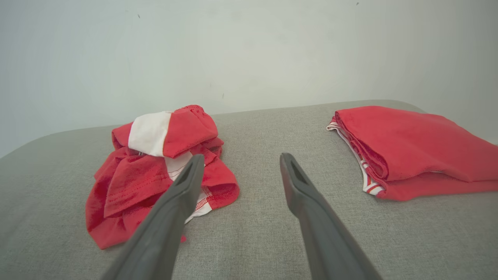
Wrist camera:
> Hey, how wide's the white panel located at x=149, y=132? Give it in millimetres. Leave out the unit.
37
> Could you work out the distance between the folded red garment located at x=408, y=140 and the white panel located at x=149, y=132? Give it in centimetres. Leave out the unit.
30.6
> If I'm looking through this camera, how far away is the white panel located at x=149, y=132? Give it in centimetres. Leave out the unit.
20.0
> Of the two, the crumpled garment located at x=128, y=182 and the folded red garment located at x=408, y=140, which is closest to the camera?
crumpled garment
